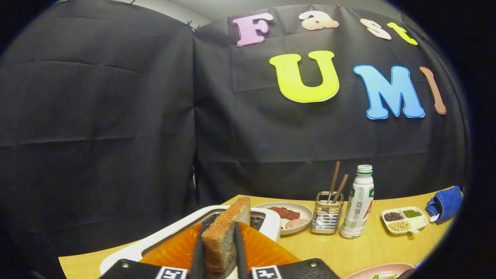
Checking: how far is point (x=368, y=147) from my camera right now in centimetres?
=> about 58.9 cm
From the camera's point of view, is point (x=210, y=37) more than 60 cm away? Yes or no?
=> yes
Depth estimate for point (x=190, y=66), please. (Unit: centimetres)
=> about 89.1 cm
